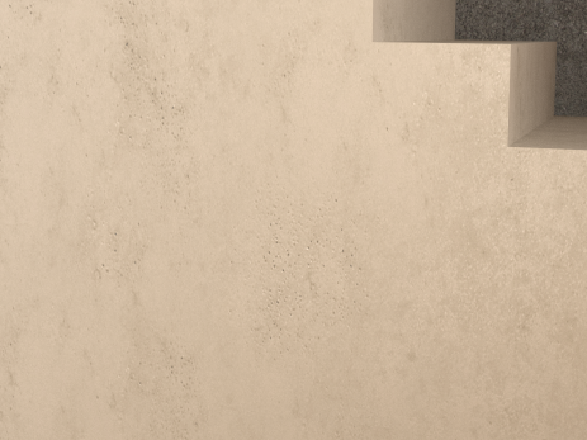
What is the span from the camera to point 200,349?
2.22 metres

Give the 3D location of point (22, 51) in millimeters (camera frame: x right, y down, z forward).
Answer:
(-539, -336, 2248)

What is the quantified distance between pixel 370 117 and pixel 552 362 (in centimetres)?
55

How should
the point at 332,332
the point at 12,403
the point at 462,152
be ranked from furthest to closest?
the point at 12,403 → the point at 332,332 → the point at 462,152

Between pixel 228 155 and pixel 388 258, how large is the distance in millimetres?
362

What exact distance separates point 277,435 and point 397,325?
0.33 m

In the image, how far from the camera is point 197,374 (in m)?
2.24

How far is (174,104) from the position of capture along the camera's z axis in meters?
2.16

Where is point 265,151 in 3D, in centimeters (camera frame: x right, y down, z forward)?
(-5, -13, 211)

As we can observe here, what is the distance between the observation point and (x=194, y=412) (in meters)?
2.25

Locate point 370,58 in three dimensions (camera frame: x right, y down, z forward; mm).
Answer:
(140, -292, 2021)

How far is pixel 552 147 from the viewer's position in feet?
6.42

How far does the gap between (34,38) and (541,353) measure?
3.77 feet

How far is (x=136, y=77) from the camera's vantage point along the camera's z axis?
2.18 meters

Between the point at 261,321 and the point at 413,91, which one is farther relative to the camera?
the point at 261,321

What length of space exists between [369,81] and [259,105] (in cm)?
22

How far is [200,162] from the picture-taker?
85.1 inches

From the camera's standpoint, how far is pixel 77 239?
2.27 meters

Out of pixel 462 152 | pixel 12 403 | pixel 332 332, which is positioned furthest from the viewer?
pixel 12 403

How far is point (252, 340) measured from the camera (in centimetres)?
218

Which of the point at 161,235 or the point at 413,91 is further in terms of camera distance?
the point at 161,235

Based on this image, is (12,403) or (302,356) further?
(12,403)

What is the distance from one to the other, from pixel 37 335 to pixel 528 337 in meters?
1.00
